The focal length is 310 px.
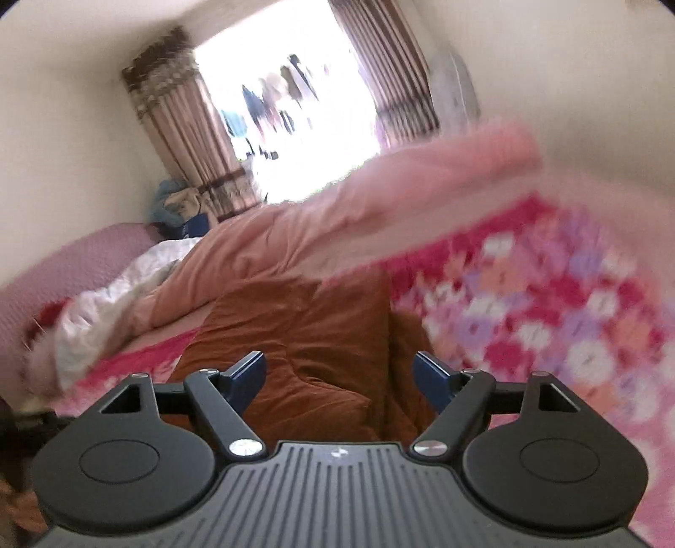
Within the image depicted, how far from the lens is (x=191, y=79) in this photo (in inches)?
82.92

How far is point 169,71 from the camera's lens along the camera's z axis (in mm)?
2069

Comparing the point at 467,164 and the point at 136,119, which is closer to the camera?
the point at 467,164

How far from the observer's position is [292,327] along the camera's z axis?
271 millimetres

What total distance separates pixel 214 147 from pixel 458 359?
2.622 meters

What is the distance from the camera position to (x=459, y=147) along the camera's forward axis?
28.15 inches

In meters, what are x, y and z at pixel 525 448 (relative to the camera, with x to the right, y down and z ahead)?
(0.039, 0.035, 0.050)

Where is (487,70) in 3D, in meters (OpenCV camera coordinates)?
(0.935, -1.330, 1.495)

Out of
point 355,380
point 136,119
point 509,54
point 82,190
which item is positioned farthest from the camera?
point 136,119

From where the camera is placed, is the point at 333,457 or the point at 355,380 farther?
the point at 355,380

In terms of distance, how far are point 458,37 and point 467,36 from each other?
159 millimetres

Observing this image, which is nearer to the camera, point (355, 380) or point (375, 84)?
point (355, 380)

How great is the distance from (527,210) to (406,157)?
411 mm

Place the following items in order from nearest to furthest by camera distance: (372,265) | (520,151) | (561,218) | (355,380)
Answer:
(355,380), (561,218), (372,265), (520,151)

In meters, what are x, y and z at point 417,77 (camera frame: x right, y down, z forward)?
(0.619, -1.608, 2.059)

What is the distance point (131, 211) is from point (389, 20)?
2716 millimetres

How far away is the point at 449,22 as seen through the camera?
60.27 inches

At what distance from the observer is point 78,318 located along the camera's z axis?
36.50 inches

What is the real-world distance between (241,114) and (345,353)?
10.790 feet

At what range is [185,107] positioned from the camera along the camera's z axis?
220.1 centimetres

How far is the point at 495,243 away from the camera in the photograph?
1.303 feet

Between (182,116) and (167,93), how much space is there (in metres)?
0.316

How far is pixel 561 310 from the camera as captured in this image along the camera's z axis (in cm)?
26.3
